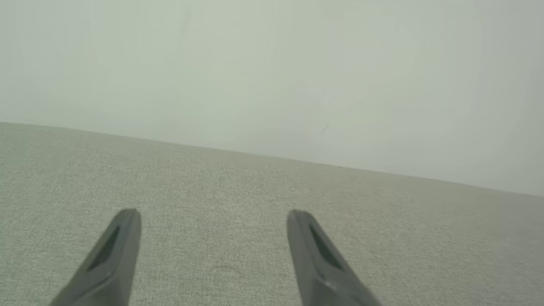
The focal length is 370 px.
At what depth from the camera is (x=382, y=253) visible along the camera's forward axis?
323mm

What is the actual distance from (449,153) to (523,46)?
20.1cm

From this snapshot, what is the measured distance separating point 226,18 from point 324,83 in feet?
0.634

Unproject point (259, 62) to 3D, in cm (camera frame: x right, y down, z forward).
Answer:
(-2.3, -14.6, 62.6)

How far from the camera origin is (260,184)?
0.389m

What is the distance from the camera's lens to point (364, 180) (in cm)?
47.3

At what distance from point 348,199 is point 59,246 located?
290mm

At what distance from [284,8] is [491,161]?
19.51 inches

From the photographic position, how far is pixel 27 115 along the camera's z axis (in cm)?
57.5

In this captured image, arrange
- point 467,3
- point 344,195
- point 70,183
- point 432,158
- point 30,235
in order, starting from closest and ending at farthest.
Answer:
point 30,235 → point 70,183 → point 344,195 → point 467,3 → point 432,158

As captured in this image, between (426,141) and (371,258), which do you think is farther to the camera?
(426,141)

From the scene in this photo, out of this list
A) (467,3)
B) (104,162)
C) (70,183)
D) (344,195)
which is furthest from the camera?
(467,3)

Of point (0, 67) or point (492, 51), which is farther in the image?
point (492, 51)

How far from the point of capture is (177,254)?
257mm

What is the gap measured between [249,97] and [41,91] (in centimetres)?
35.0

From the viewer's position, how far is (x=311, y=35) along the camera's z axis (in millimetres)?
626

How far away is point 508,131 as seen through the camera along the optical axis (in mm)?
759

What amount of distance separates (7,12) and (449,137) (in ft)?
2.546

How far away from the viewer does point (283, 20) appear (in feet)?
1.998

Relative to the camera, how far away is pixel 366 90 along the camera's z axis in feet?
2.222

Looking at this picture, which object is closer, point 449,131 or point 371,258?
point 371,258

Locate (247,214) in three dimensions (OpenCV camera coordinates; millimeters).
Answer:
(-21, 54, 326)

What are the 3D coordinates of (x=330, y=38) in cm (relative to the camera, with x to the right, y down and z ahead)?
(8.8, -17.7, 63.4)
